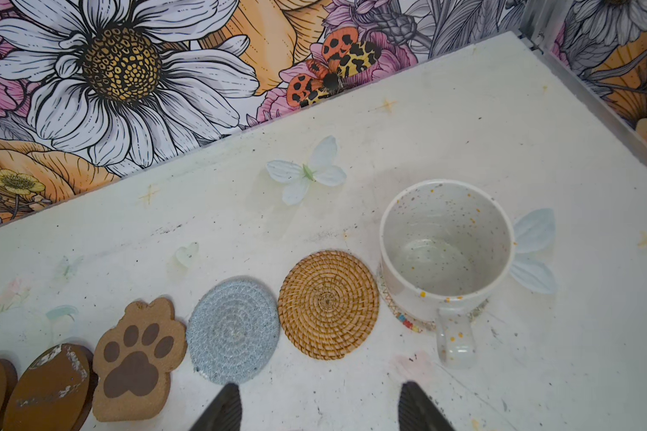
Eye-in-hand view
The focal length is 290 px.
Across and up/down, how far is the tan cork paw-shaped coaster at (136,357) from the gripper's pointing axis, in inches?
8.1 left, then 6.7 down

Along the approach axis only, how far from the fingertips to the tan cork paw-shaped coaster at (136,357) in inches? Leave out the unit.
6.4

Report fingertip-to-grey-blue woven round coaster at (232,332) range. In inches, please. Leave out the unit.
9.3

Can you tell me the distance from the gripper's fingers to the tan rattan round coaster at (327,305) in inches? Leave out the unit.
8.0

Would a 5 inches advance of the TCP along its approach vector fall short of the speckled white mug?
yes

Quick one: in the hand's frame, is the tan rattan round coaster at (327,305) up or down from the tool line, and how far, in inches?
4.3 down

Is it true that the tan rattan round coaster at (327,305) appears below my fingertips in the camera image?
no

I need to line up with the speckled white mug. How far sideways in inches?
4.8 right

